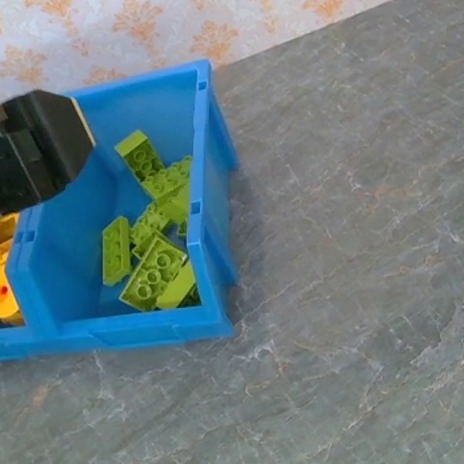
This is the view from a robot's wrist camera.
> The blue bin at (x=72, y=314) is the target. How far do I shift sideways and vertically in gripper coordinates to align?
Left 130mm; down 192mm
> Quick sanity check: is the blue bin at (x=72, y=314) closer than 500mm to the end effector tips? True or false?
True
